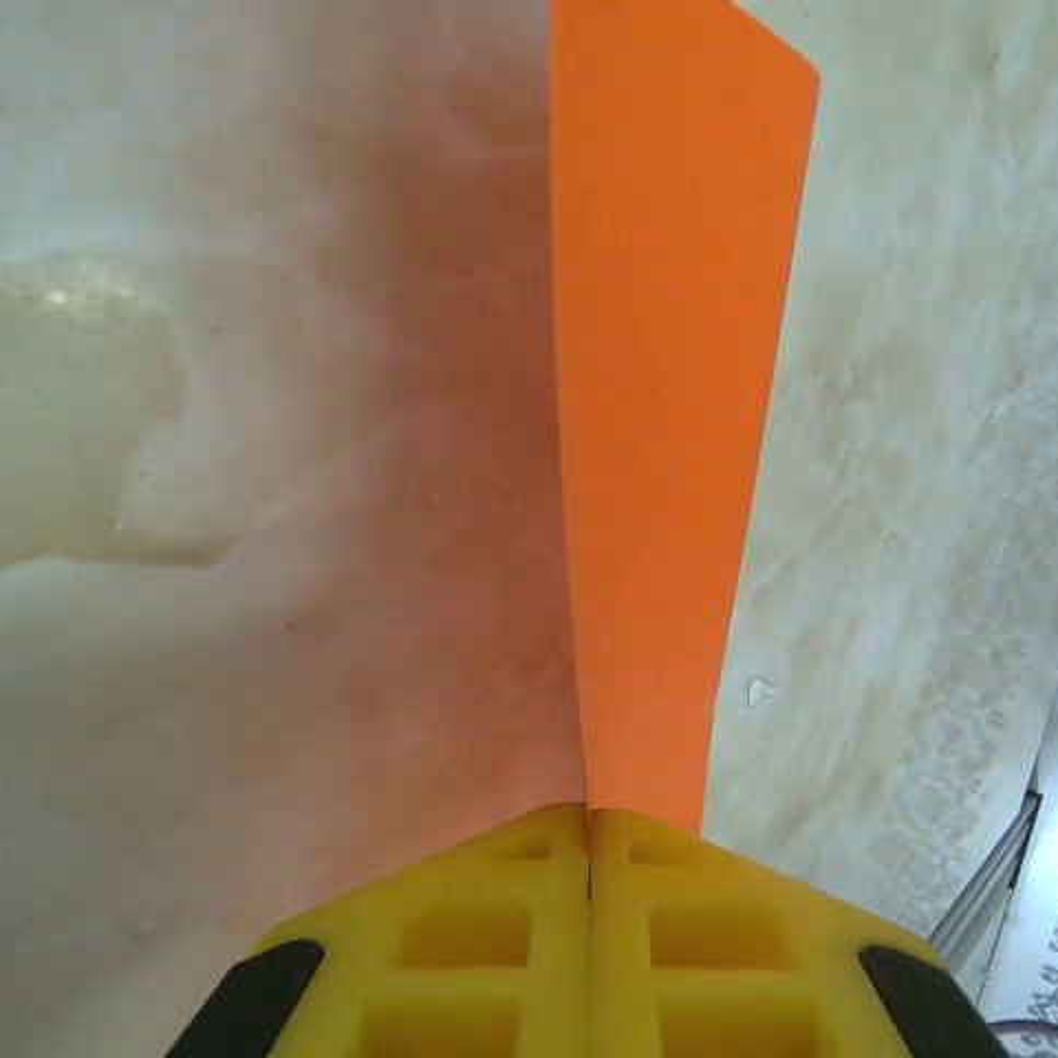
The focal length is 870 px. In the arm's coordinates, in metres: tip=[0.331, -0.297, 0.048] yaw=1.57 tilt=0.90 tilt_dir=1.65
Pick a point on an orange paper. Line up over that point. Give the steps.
Orange paper: pixel (664, 441)
Where the gripper would land: (398, 742)
Gap right in the picture ≈ 0.047 m
Gap up in the picture ≈ 0.031 m
Picture right, in the arm's axes = (cos(yaw), sin(yaw)) = (cos(1.57), sin(1.57)) = (0.001, 1.000)
Picture up, in the arm's axes = (-sin(yaw), cos(yaw)) = (-1.000, 0.001)
Move = gap right * picture right + gap up * picture up = 0.047 * (0.001, 1.000) + 0.031 * (-1.000, 0.001) = (-0.031, 0.047) m
Target = tip + move = (0.331, -0.297) + (-0.031, 0.047) = (0.300, -0.250) m
Distance to move = sqrt((-0.031)^2 + 0.047^2) = 0.056 m
Lined up before moving (within 0.02 m)? 0.056 >= 0.02, so no
